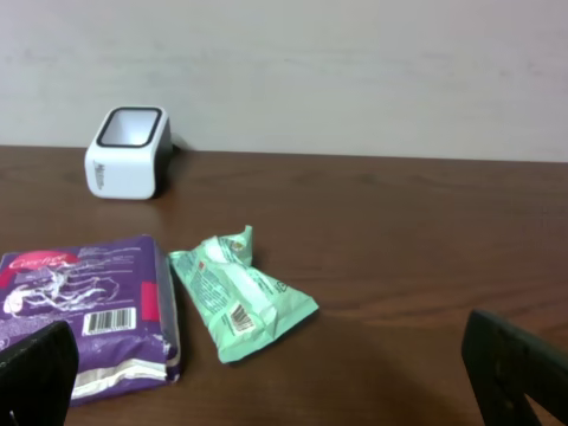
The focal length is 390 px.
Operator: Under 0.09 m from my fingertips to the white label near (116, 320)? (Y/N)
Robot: N
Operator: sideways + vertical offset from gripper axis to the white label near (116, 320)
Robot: left 0.093 m / down 0.093 m
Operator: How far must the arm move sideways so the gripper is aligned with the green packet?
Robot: left 0.009 m
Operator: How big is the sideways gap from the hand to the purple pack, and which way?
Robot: left 0.115 m
